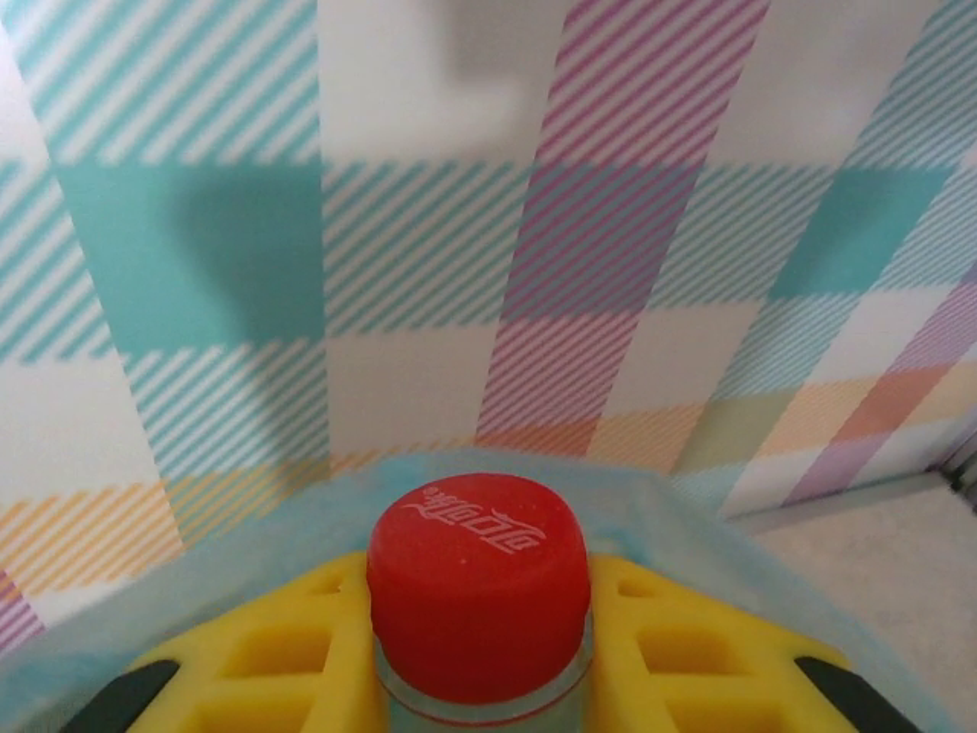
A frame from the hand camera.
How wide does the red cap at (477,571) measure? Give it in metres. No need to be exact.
approx. 0.03 m

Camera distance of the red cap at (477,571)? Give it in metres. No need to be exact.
approx. 0.07 m

